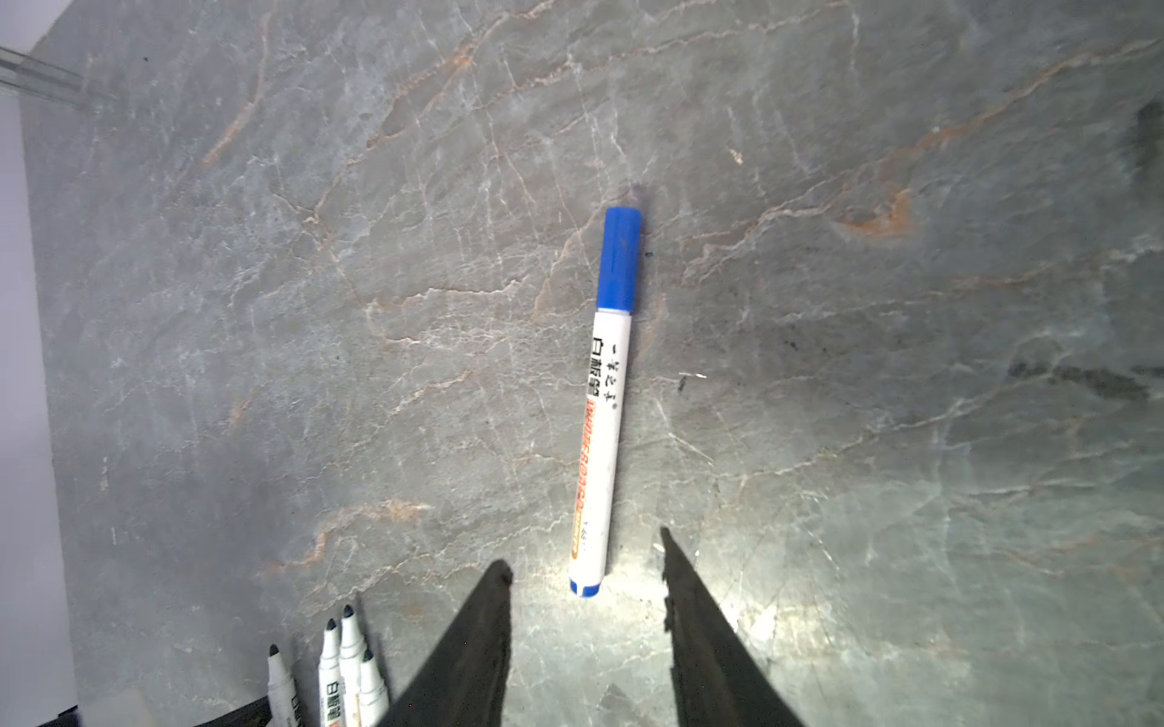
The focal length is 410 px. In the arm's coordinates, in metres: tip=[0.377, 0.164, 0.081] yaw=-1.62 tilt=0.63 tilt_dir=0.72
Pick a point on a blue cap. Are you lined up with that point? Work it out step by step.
Blue cap: pixel (624, 218)
Going straight down, the gripper lands at: (663, 489)
Gap right in the image ~ -0.011 m
Gap up in the image ~ 0.093 m
Image right, in the arm's axes = (cos(yaw), sin(yaw)) = (cos(-1.62), sin(-1.62)) = (-0.049, -0.999)
Image up, in the arm's axes = (-sin(yaw), cos(yaw)) = (0.999, -0.049)
Move = gap right * image right + gap up * image up = -0.011 * (-0.049, -0.999) + 0.093 * (0.999, -0.049) = (0.093, 0.006) m
New position = tip + move = (0.377, 0.164) + (0.093, 0.006) = (0.470, 0.170) m
Distance to move = sqrt(0.093**2 + 0.006**2) = 0.093 m
Lined up (within 0.02 m)? 0.093 >= 0.02, so no
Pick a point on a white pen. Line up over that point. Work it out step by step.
White pen: pixel (329, 660)
Going straight down, the gripper lands at: (663, 489)
Gap right in the image ~ -0.192 m
Gap up in the image ~ -0.120 m
Image right, in the arm's axes = (cos(yaw), sin(yaw)) = (cos(-1.62), sin(-1.62)) = (-0.049, -0.999)
Image up, in the arm's axes = (-sin(yaw), cos(yaw)) = (0.999, -0.049)
Move = gap right * image right + gap up * image up = -0.192 * (-0.049, -0.999) + (-0.120) * (0.999, -0.049) = (-0.110, 0.198) m
New position = tip + move = (0.377, 0.164) + (-0.110, 0.198) = (0.267, 0.362) m
Distance to move = sqrt((-0.110)**2 + 0.198**2) = 0.227 m
Lined up before moving (within 0.02 m)? 0.227 >= 0.02, so no
